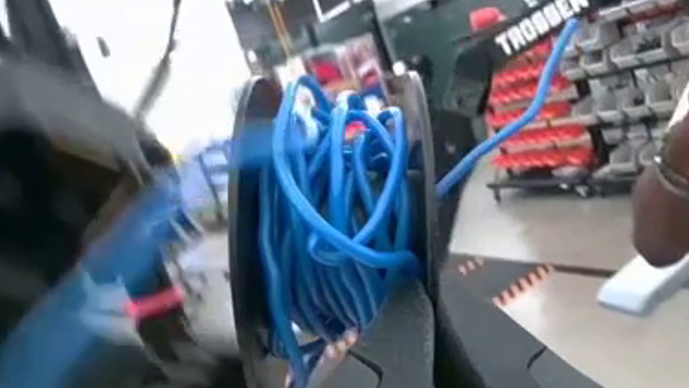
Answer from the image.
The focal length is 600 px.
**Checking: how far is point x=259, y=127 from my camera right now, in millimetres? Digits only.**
126

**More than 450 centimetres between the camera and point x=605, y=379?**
No

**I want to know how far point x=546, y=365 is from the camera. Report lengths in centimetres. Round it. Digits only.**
7

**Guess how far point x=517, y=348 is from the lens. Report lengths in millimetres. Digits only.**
71

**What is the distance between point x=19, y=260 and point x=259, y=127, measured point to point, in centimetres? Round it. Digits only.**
9

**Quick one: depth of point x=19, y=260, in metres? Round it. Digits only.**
0.17

